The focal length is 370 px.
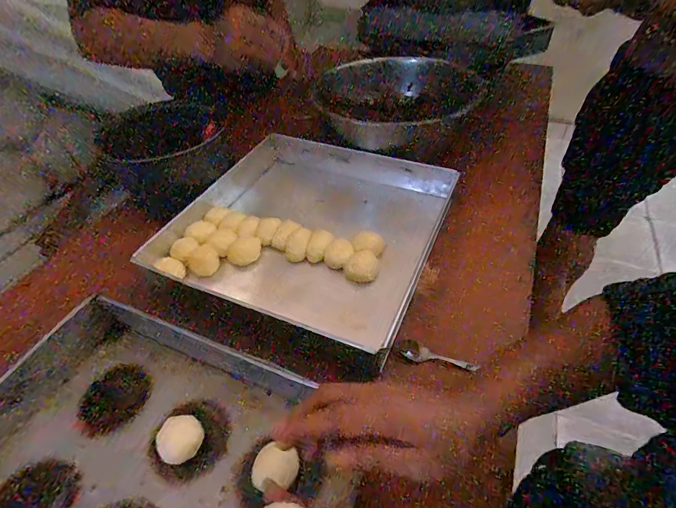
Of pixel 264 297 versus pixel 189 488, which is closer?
pixel 189 488

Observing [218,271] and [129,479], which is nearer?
[129,479]

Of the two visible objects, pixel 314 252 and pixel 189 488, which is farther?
pixel 314 252

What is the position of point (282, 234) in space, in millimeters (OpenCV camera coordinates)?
(-96, -34, 638)

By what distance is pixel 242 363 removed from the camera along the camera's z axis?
1.489 ft

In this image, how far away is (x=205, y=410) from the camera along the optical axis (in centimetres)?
44.0

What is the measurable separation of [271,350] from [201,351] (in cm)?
8.8

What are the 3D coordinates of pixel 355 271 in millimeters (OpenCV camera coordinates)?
(29, 28, 609)

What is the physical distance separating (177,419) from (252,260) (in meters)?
0.27

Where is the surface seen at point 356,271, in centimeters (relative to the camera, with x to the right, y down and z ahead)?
(3.0, 2.9, 60.9)

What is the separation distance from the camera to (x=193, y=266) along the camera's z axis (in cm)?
61.2

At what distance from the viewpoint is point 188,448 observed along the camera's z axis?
41.8 centimetres

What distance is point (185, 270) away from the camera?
60.8 centimetres

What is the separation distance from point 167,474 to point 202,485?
0.04m

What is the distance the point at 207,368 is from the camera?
456 millimetres

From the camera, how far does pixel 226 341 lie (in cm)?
46.1

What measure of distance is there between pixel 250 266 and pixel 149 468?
1.024 feet

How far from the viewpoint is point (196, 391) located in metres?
0.45

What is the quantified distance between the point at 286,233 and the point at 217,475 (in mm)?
365

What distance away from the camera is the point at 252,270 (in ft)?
2.04

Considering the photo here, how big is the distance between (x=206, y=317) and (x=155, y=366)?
84 mm
